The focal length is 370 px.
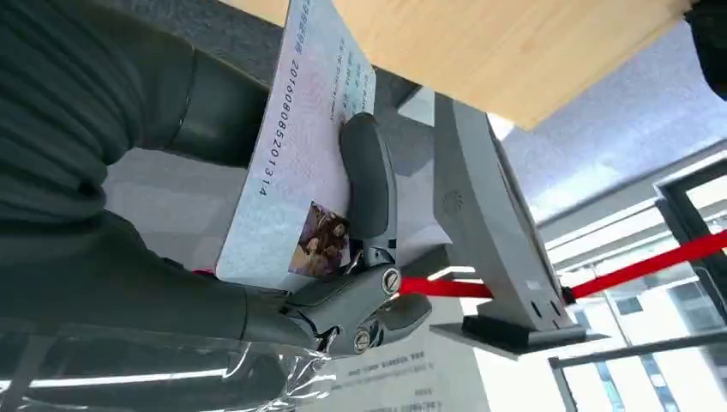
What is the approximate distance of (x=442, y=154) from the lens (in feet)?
4.50

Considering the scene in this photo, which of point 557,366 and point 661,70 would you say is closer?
point 661,70

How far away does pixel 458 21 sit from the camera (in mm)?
360

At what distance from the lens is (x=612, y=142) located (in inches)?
87.85

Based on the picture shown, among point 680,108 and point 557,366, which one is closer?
point 680,108

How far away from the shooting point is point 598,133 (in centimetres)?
210.1

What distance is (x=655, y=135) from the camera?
223.1cm

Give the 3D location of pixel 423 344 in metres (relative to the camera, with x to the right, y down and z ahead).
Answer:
(0.535, 1.242, 3.388)

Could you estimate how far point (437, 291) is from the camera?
107.2 cm

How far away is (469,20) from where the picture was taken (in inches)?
14.17

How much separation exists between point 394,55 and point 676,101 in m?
2.30

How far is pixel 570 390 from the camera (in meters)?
3.39

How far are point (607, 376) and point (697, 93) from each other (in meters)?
2.43

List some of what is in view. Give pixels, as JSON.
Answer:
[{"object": "pale blue card", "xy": [301, 164]}]

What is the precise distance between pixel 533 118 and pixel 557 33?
14.6 centimetres

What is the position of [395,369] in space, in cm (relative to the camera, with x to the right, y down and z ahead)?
(30.4, 157.3, 362.1)

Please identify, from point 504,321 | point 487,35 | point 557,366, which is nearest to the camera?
point 487,35

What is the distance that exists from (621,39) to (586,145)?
6.818 ft
